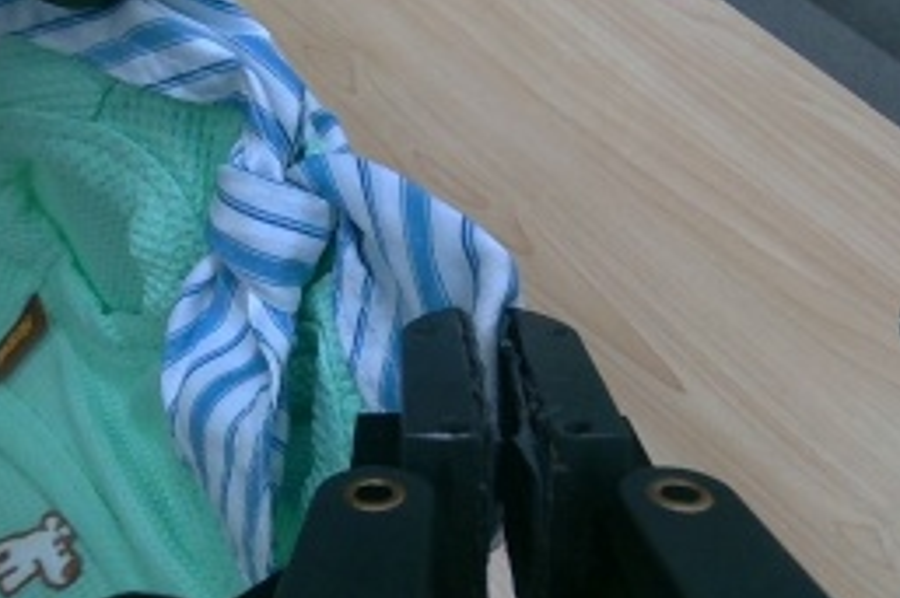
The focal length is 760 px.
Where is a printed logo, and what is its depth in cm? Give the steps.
Pixel: (36, 554)
Endpoints: (22, 534), (49, 587)
Size in the image = √((49 - 22)² + (587 - 534)²) = 59 px
Actual size ≈ 1.7 cm
Distance = focal length × actual size / size in the image = 760 × 1.7 / 59 = 21.9 cm
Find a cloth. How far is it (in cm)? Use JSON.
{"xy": [309, 201], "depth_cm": 10.6}
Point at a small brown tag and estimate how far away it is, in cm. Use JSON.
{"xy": [29, 326], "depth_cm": 22.6}
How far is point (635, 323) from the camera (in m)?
0.270
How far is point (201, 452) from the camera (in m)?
0.104
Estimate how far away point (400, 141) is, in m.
0.297
